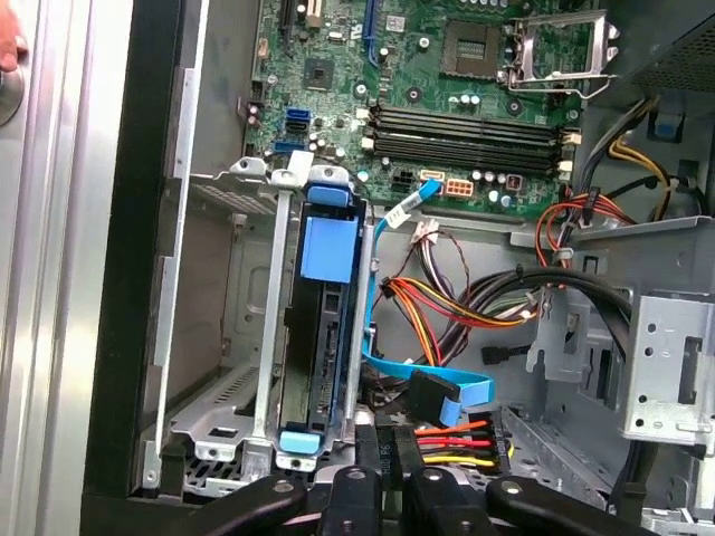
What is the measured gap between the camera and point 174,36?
170mm

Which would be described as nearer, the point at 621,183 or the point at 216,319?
the point at 216,319

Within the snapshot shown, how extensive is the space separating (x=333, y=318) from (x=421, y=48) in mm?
235

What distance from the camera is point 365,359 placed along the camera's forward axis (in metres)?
0.243

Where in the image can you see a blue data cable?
(441, 391)

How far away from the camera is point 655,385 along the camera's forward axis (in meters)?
0.182

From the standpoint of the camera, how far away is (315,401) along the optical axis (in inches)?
7.53

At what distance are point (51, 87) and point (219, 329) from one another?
235 mm

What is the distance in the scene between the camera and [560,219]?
1.063ft

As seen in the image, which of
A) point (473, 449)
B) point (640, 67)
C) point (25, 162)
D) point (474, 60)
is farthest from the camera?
point (25, 162)

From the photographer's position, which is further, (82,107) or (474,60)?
(82,107)

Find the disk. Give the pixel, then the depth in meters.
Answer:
(318, 347), 0.191 meters

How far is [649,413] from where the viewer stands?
7.17 inches

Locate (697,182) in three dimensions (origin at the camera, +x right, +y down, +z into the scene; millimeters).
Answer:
(259, -69, 333)

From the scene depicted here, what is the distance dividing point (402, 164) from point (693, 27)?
6.99 inches

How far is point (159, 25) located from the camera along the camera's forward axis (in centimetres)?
16.9

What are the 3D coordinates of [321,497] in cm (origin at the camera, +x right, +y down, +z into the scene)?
(-0.9, 5.4, 10.6)

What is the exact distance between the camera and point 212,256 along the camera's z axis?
29.4 cm

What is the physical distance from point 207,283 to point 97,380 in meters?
0.123
